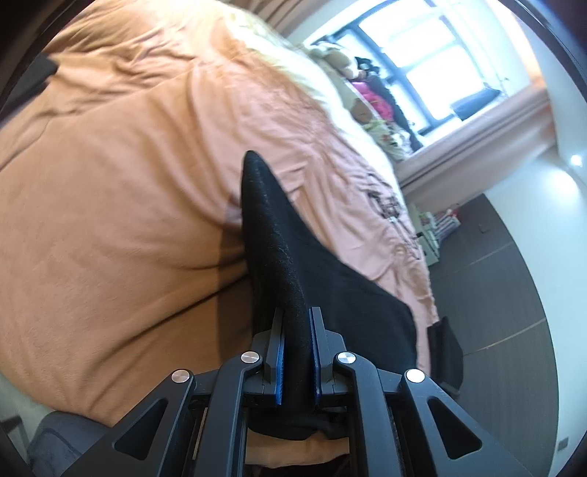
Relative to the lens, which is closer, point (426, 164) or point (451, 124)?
point (426, 164)

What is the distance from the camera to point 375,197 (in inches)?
29.62

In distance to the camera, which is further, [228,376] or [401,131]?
[401,131]

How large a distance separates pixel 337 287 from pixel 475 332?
151.1 cm

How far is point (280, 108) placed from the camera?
567 millimetres

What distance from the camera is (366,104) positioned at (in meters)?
1.288

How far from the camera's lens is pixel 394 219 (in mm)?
787

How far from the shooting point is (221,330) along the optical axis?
8.26 inches

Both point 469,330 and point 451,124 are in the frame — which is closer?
point 469,330

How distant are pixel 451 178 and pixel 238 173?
181.4cm

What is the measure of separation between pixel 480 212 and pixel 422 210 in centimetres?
58.3

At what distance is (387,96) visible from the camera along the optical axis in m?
1.377

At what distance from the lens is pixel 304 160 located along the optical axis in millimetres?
492

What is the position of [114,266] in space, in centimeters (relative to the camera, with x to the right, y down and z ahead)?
(-16.2, 1.2, 15.6)

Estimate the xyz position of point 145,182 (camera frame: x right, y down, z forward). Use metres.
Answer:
(-0.172, -0.081, 0.211)

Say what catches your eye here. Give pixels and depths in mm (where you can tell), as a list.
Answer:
- black pants (279, 250)
- orange bedspread (110, 184): 178 mm

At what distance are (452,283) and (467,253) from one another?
11.28 inches

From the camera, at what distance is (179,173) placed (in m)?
0.250
